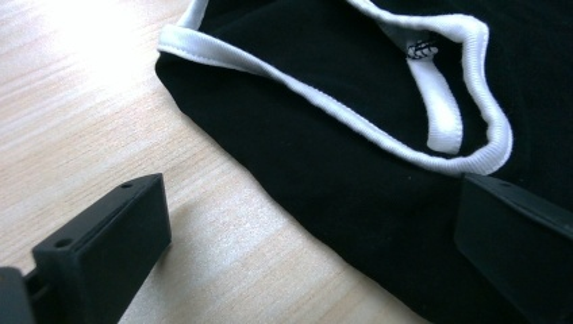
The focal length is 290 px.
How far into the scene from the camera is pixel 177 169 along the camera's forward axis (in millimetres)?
110

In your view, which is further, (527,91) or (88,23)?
(88,23)

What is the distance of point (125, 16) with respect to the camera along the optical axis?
5.91 inches

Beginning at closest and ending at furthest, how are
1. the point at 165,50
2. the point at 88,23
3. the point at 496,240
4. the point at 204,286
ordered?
the point at 496,240
the point at 204,286
the point at 165,50
the point at 88,23

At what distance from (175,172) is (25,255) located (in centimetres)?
5.3

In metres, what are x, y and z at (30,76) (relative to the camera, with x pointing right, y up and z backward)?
(-0.114, 0.038, -0.130)

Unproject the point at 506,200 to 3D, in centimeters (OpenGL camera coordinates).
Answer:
(5.0, -0.9, -6.7)

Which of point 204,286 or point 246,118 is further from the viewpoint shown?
point 246,118

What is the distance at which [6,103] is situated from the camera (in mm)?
123

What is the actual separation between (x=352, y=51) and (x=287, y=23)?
0.104 feet

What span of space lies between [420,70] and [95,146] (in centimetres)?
13.1

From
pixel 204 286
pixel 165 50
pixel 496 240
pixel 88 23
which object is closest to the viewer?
pixel 496 240

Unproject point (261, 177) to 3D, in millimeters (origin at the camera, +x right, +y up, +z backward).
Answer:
(-9, -5, -106)

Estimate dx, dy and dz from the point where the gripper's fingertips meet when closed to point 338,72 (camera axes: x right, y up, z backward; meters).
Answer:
(0.013, 0.046, -0.012)

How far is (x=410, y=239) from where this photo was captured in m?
0.10

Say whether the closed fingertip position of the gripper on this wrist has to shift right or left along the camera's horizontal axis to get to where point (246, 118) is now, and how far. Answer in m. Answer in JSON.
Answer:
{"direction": "left", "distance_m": 0.025}

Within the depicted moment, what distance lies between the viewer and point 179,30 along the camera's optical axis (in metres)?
0.11

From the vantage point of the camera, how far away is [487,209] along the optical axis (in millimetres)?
71

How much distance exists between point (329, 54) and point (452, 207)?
3.18 inches

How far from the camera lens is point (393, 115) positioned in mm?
114

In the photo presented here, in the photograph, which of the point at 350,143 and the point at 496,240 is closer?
the point at 496,240

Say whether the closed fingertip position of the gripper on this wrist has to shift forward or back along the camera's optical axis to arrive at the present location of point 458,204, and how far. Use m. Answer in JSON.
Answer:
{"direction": "back", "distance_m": 0.032}

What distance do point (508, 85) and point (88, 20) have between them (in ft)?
0.62

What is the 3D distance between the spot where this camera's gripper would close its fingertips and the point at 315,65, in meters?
0.05

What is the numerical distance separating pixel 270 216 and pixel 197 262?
2.8 cm

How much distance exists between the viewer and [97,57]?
0.14 meters

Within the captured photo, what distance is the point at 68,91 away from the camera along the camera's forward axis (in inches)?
4.96
